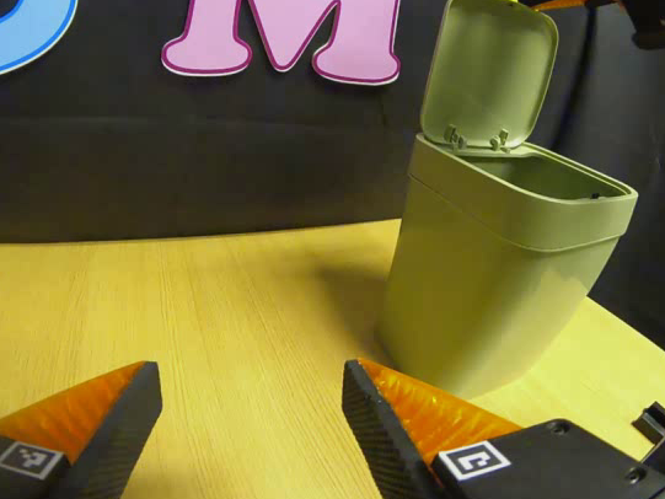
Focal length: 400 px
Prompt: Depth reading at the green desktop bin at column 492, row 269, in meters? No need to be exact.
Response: 0.31

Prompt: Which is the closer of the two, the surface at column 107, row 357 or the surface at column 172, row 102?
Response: surface at column 107, row 357

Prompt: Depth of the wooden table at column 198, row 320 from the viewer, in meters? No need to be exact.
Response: 0.45

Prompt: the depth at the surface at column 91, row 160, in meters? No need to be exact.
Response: 0.43

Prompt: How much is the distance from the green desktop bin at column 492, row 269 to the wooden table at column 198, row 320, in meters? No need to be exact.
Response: 0.33

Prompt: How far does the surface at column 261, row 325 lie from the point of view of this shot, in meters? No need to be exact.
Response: 0.47

